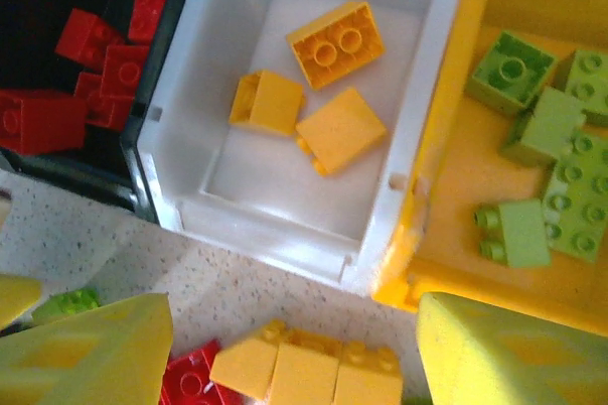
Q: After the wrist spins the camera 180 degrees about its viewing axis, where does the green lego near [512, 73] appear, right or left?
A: Left.
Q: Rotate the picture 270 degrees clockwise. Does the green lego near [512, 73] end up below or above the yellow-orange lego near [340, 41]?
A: Above.
